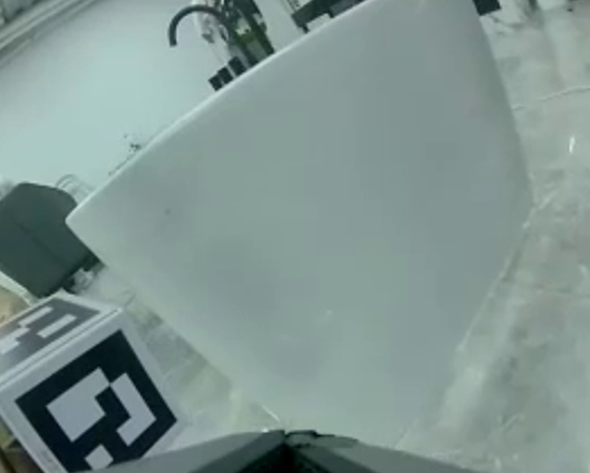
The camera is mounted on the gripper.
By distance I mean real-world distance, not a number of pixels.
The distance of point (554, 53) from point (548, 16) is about 85 cm.
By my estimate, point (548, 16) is 177 cm from the camera.
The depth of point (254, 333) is 35 cm.
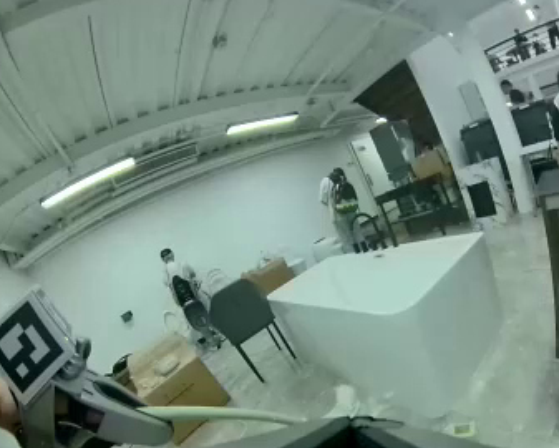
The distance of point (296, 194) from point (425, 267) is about 420 cm.
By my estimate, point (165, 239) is 416 cm from the camera.
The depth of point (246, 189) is 477 cm.
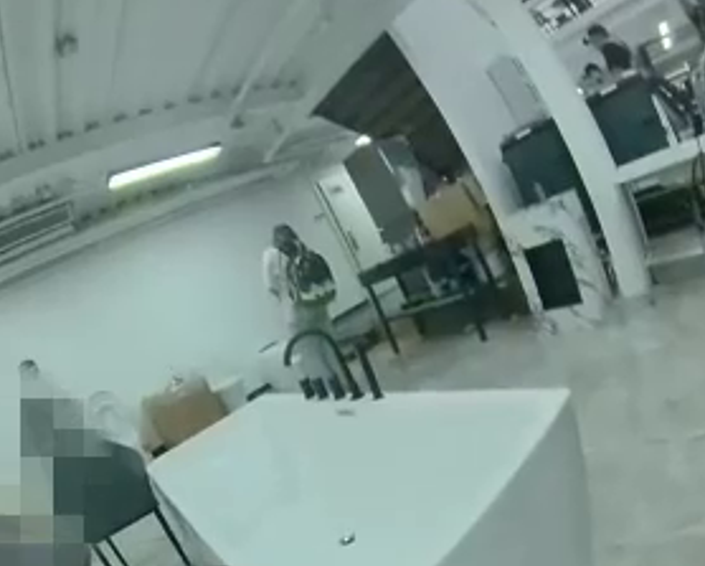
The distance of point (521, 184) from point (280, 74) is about 235 cm.
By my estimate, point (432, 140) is 441 cm from the camera.
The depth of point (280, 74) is 374 cm.
